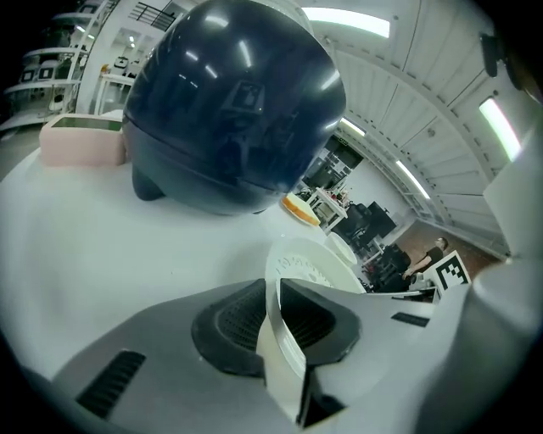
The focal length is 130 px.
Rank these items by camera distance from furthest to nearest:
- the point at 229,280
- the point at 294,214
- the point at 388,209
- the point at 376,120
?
1. the point at 388,209
2. the point at 376,120
3. the point at 294,214
4. the point at 229,280

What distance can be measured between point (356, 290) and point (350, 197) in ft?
16.249

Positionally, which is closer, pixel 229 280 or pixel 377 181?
pixel 229 280

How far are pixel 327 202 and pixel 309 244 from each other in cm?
169.7

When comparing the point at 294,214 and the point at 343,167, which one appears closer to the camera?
the point at 294,214

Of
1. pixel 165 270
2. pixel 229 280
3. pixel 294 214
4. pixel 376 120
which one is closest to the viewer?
pixel 165 270

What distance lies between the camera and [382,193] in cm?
368.1

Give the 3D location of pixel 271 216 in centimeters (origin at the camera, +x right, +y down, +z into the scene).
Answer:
(-0.2, 0.0, 28.4)

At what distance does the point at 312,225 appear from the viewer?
0.365 metres

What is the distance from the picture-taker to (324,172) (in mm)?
4546

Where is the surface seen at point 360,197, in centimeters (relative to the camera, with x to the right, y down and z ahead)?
(316.4, -71.2, 408.9)

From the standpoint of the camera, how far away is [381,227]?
3.653m

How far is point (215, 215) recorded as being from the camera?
0.182 m

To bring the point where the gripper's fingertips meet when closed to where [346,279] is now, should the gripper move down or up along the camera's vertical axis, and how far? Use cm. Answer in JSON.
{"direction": "down", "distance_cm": 5.5}

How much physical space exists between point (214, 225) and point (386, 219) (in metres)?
5.249

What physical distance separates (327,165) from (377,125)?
2.359 m

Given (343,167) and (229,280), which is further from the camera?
(343,167)

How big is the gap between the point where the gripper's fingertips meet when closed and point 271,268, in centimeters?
1.1

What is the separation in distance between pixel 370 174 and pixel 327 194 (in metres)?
3.399

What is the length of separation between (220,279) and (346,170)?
5.216m

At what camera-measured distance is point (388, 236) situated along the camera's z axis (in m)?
3.523

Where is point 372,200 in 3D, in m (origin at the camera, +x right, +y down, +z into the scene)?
(3.577, -0.581, 3.880)

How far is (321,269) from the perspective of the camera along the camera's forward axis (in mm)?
192

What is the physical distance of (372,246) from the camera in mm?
3592

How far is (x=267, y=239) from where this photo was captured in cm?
22.0

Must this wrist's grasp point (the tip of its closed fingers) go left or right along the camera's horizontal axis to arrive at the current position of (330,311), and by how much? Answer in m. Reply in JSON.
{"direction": "right", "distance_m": 0.024}

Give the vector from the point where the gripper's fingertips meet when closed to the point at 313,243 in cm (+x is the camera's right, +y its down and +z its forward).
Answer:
(5.1, -1.4, 6.8)
